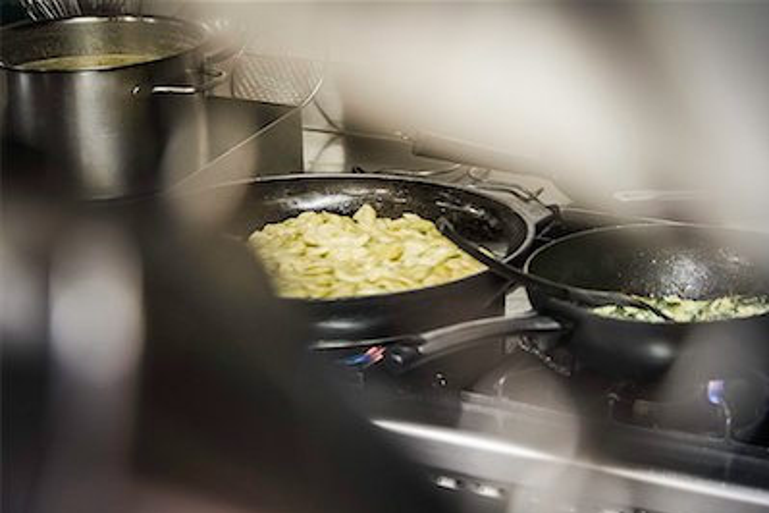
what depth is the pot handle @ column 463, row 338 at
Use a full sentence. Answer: Along the camera's viewing axis, the pot handle @ column 463, row 338 is 1.83 m out.
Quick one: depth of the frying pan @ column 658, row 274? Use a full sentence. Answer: The frying pan @ column 658, row 274 has a depth from the camera of 2.09 m.
